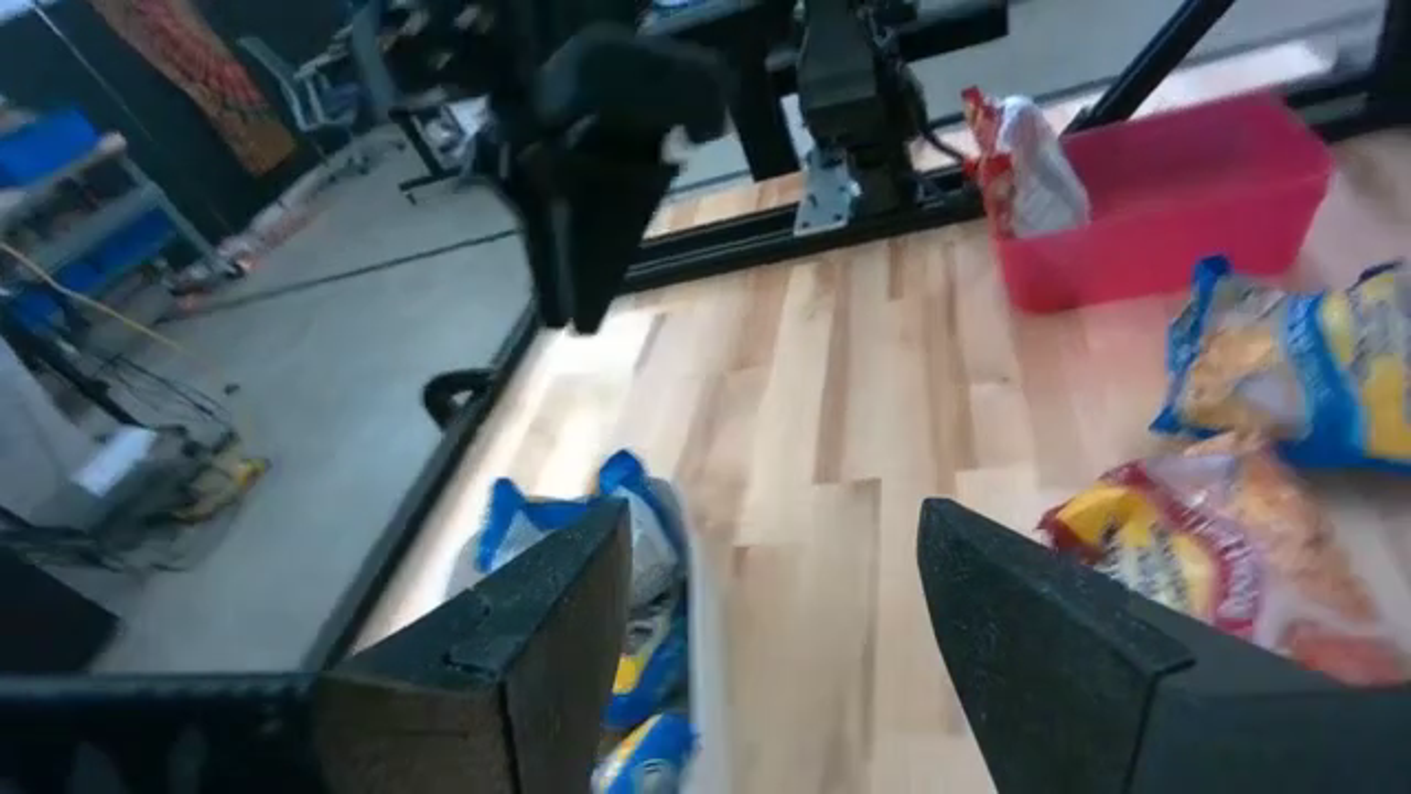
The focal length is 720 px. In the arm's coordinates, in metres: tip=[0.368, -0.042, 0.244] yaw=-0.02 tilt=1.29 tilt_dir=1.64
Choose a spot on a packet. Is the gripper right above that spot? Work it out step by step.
Packet: pixel (1198, 521)
Where the gripper would land: below the picture
Offset right in the picture ≈ 0.145 m
Offset up in the picture ≈ 0.142 m
Picture right, in the arm's axes = (cos(yaw), sin(yaw)) = (cos(-0.02), sin(-0.02)) = (1.000, -0.020)
Picture up, in the arm's axes = (-sin(yaw), cos(yaw)) = (0.020, 1.000)
Move = offset right × picture right + offset up × picture up = 0.145 × (1.000, -0.020) + 0.142 × (0.020, 1.000) = (0.148, 0.139) m
Target = tip + move = (0.368, -0.042) + (0.148, 0.139) = (0.516, 0.097) m
Length of the move = √(0.148² + 0.139²) = 0.203 m
Lined up (within 0.02 m)? 0.203 ≥ 0.02, so no
